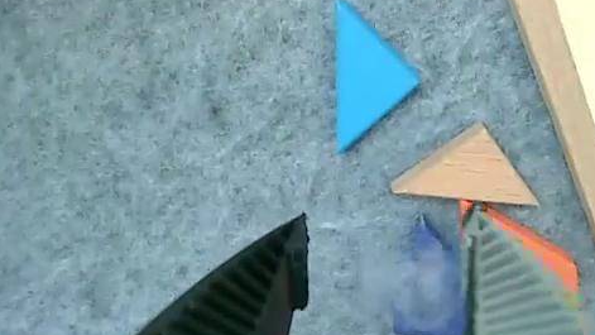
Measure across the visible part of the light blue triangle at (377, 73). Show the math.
Physical size ≈ 2.4 cm
Edges: (335, 74), (418, 73)
Size in pixels = √((418 - 335)² + (74 - 73)²) = 83 px
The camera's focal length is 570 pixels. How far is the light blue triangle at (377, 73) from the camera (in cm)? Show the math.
Distance from the camera = focal length × physical size / size in pixels = 570 × 2.4 / 83 = 16.5 cm
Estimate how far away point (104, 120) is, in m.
0.18
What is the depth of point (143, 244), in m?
0.20
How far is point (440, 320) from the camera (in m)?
0.20
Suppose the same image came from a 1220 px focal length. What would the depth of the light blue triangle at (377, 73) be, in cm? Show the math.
Distance from the camera = focal length × physical size / size in pixels = 1220 × 2.4 / 83 = 35.3 cm
